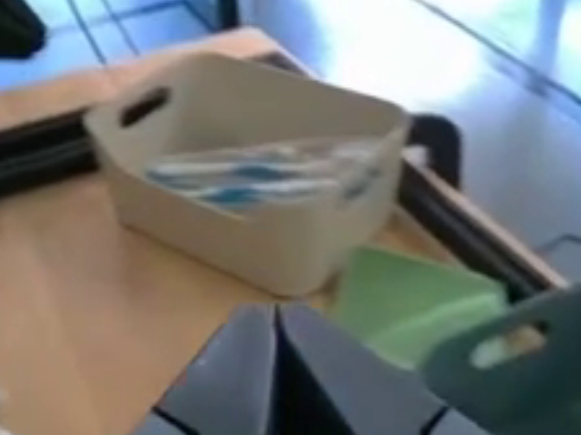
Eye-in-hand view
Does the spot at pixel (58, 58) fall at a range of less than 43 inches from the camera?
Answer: No
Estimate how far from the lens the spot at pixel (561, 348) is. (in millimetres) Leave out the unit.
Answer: 433
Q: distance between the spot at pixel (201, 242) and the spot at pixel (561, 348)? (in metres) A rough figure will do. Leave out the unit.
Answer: 0.23
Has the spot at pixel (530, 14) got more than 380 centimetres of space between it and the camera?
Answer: No
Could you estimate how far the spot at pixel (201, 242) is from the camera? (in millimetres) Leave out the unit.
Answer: 553
